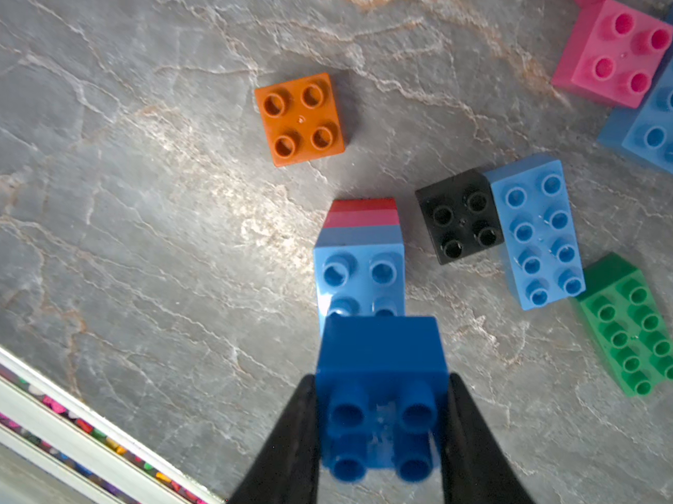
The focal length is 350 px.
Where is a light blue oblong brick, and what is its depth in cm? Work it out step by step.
Position in the image: (358, 275)
Edge pixels: (316, 281), (405, 274)
Size in the image = √((405 - 316)² + (281 - 274)²) = 89 px
True size ≈ 3.1 cm
Distance from the camera = focal length × true size / size in the image = 350 × 3.1 / 89 = 12.2 cm
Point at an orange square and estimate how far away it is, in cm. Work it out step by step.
Position in the image: (299, 118)
Edge pixels: (264, 129), (337, 112)
Size in the image = √((337 - 264)² + (129 - 112)²) = 75 px
True size ≈ 3.2 cm
Distance from the camera = focal length × true size / size in the image = 350 × 3.2 / 75 = 14.9 cm
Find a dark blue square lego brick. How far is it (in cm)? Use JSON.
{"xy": [381, 355], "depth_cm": 8.6}
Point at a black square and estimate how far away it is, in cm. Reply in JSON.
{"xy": [458, 216], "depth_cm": 15.7}
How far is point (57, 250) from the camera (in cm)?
18.0
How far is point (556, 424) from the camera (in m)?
0.211
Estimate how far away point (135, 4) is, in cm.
15.1
